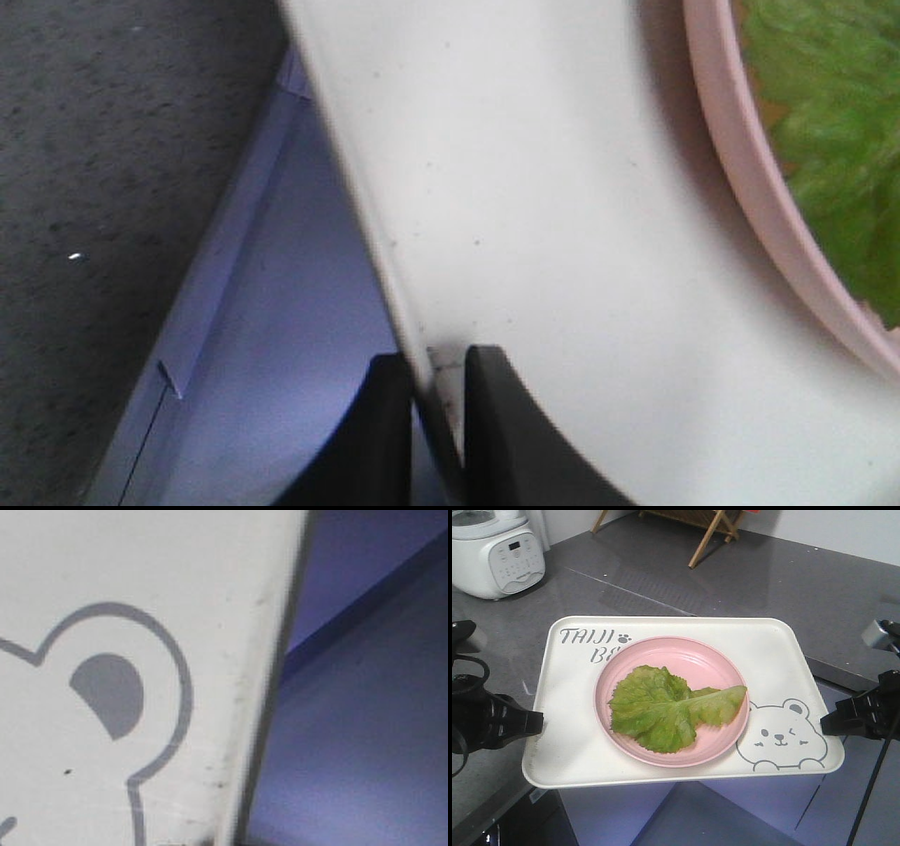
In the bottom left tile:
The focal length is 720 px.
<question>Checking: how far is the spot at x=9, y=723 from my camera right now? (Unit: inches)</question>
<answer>Approximately 6.1 inches.</answer>
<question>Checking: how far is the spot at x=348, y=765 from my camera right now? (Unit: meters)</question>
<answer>Somewhere near 1.016 meters.</answer>
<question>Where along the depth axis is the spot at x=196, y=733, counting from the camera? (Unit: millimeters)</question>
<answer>Looks like 140 millimeters.</answer>
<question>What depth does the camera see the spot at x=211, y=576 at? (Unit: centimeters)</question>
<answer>Somewhere near 14.4 centimeters.</answer>
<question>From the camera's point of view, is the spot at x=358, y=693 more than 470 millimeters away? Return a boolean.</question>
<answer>True</answer>
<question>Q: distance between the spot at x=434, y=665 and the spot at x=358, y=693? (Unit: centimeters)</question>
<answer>Just about 10.9 centimeters.</answer>
